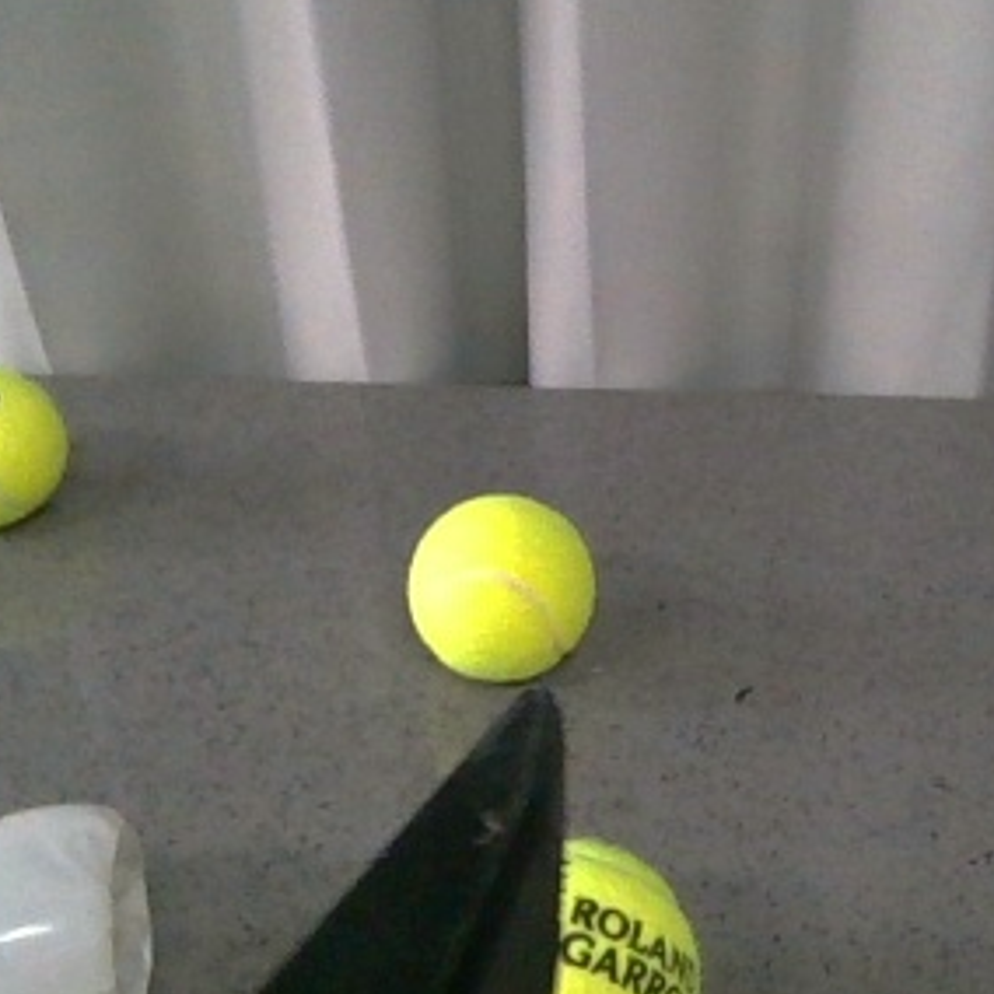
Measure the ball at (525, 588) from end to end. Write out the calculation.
Real span ~ 6.6 cm
Edge pixels: (407, 588), (593, 588)
Span in the image = 593 - 407 = 186 px
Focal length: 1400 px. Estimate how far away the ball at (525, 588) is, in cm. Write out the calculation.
Distance = focal length * real span / span in the image = 1400 * 6.6 / 186 = 49.7 cm
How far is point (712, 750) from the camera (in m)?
0.492
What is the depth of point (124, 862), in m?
0.378
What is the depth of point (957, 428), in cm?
69.0
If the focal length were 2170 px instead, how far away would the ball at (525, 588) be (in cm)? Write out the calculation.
Distance = focal length * real span / span in the image = 2170 * 6.6 / 186 = 77.0 cm
